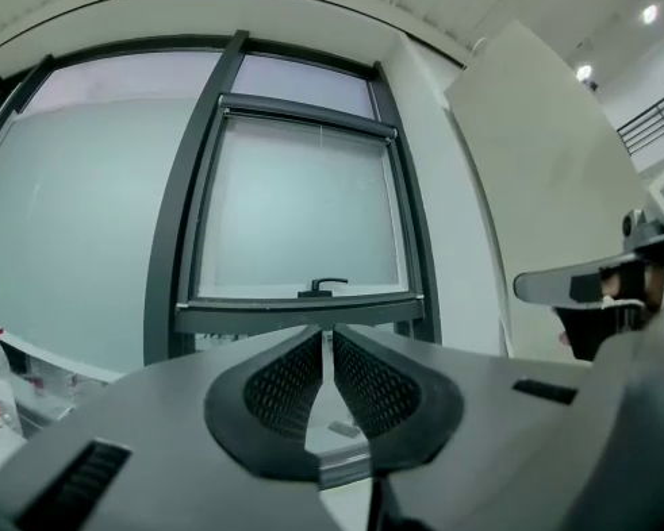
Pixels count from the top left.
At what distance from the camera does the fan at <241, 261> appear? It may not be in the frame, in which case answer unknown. unknown
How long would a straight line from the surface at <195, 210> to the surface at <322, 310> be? About 509 mm
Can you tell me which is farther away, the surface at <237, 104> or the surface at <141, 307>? The surface at <237, 104>
